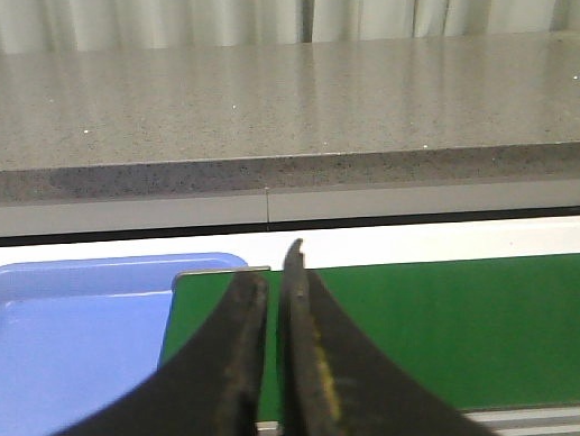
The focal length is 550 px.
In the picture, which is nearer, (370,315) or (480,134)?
(370,315)

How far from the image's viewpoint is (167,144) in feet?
2.08

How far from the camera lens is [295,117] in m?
0.71

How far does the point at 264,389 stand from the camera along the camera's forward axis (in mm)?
333

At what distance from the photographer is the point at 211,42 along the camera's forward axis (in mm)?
1102

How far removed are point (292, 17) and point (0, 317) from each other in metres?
0.79

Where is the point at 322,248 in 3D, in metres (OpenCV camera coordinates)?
(0.035, 0.033, 0.606)

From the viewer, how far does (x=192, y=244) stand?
0.62 metres

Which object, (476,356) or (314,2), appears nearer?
(476,356)

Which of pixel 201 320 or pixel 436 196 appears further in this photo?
pixel 436 196

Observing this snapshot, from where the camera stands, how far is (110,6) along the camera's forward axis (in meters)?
1.06

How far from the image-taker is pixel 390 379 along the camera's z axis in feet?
0.26

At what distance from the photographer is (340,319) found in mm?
95

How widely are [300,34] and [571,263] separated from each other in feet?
2.61

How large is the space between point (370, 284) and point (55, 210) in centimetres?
37.6

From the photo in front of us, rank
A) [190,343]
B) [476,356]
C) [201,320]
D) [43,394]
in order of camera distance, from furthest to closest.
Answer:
[43,394]
[201,320]
[476,356]
[190,343]

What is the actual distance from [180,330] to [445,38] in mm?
931

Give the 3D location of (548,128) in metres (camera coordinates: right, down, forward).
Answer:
(0.301, -0.105, 0.649)

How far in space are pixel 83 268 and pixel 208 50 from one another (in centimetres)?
67.9

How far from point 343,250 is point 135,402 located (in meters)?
0.54

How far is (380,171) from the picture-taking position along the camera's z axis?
0.61 metres

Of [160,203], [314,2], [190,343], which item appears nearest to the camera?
[190,343]

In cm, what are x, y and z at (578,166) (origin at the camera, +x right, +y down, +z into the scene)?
(32.3, -5.8, 62.7)
